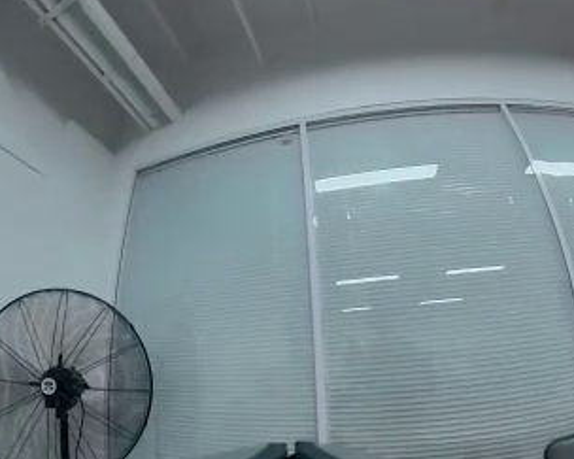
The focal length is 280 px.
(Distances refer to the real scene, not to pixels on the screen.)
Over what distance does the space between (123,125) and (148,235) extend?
44.02 inches

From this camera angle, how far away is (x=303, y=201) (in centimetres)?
133.8

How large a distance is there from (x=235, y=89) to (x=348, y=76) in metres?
0.71

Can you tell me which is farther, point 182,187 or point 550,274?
point 182,187

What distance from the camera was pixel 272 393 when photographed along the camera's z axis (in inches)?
37.77

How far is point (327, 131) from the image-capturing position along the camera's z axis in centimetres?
150.7

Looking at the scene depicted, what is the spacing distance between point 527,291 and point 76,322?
1789 millimetres

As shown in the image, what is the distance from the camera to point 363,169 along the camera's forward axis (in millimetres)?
1341

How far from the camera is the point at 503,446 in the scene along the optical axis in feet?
2.17

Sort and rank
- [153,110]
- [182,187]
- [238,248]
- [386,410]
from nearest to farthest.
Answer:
[386,410]
[238,248]
[182,187]
[153,110]

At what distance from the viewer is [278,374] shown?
0.99 meters

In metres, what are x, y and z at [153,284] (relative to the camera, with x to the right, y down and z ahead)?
(-0.667, 0.250, 1.332)

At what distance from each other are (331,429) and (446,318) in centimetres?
60.3

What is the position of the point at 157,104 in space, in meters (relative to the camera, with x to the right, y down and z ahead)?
(-0.812, -0.831, 1.768)

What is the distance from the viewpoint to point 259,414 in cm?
92.9

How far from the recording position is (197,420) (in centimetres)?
96.7

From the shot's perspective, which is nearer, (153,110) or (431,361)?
(431,361)

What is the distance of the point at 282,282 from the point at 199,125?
3.892ft

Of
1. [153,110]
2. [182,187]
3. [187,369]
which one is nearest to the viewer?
[187,369]

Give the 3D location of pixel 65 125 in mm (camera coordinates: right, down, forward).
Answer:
(-1339, -715, 1537)

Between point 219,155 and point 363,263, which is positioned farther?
point 219,155

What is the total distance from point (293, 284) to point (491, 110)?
4.552 feet

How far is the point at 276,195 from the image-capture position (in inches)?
54.74
